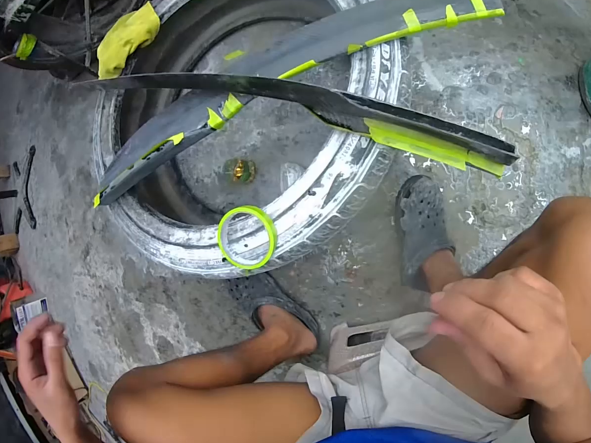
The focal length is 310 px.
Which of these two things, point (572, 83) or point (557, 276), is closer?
point (557, 276)

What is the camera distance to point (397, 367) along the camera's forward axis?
0.354 metres

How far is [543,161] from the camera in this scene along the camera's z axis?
1.644 ft

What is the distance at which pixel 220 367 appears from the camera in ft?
1.542

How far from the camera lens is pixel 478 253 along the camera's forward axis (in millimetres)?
576

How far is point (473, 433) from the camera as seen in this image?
0.279 m

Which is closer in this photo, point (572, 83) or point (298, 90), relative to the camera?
point (298, 90)

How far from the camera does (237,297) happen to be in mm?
707

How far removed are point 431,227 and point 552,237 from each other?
1.132 feet

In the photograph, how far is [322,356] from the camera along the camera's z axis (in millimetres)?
709

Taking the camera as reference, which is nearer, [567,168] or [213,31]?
[567,168]

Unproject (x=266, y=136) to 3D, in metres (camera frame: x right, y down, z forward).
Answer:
(-0.074, -0.198, 0.695)

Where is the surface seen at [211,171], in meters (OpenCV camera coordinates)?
(-0.215, -0.125, 0.740)

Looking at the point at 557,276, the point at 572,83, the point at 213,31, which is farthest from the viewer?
the point at 213,31

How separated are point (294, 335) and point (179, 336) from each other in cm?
43.5

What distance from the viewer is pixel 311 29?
0.386m

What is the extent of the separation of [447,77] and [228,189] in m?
0.569

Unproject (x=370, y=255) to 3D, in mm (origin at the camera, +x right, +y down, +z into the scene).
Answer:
(163, 74, 645)

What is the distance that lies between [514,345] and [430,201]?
427 millimetres

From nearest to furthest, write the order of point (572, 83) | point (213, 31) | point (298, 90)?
point (298, 90) → point (572, 83) → point (213, 31)

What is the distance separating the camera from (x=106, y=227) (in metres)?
0.876

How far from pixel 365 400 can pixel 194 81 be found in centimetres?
51.0

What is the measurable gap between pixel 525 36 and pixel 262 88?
65.5 cm
